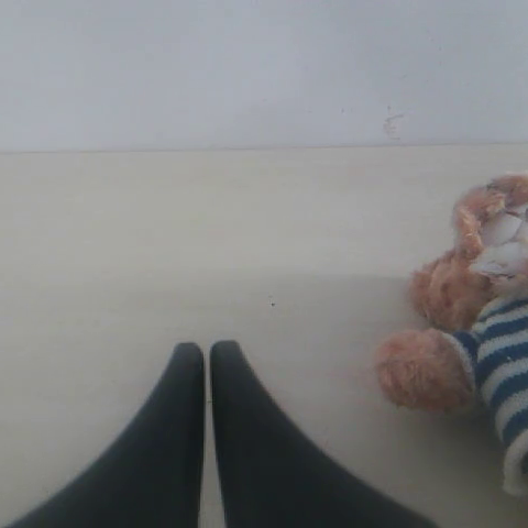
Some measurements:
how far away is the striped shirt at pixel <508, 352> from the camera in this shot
Roughly 11.0 inches
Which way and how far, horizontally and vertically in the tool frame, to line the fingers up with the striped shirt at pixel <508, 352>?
6.0 inches right; 3.2 inches down
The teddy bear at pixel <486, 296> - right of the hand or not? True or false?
True
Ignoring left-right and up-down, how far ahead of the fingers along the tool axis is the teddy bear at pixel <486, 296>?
Roughly 7.5 inches
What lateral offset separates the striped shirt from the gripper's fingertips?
6.0 inches right
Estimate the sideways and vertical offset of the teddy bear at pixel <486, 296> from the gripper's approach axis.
6.5 inches right; 2.9 inches down
